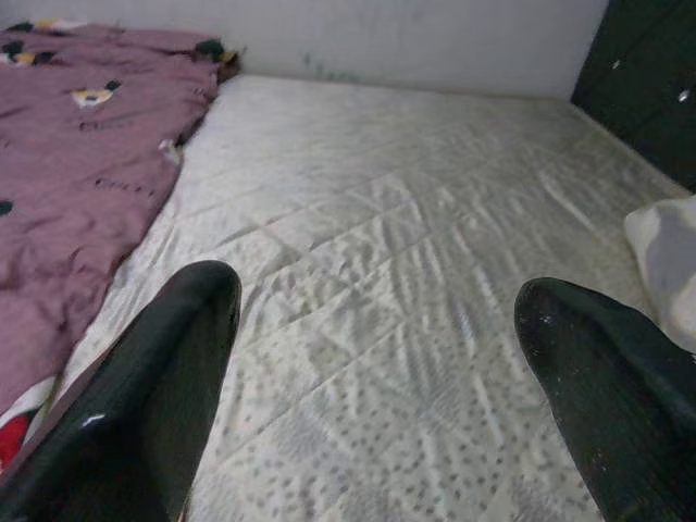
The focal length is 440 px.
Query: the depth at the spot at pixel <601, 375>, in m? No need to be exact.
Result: 0.07 m
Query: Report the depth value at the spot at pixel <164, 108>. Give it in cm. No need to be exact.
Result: 95 cm
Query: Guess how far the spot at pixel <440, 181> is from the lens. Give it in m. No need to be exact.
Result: 0.90 m
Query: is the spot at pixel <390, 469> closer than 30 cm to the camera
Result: No
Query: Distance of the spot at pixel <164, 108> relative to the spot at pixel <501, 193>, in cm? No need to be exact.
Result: 74 cm
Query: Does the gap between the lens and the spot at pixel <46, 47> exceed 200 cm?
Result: No
